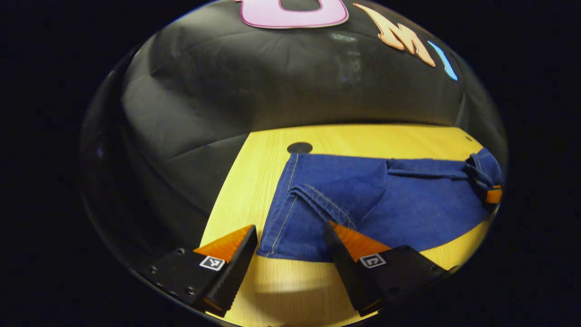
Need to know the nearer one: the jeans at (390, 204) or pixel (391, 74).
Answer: Pretty sure it's the jeans at (390, 204).
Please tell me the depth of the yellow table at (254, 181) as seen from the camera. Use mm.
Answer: Somewhere near 255 mm.
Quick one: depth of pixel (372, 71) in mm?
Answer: Around 260 mm.
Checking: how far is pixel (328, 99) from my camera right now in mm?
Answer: It's 334 mm away.
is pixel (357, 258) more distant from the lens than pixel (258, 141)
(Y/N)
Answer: N.
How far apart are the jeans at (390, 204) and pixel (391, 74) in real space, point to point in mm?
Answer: It's about 401 mm.
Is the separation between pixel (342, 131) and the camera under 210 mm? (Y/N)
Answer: N.
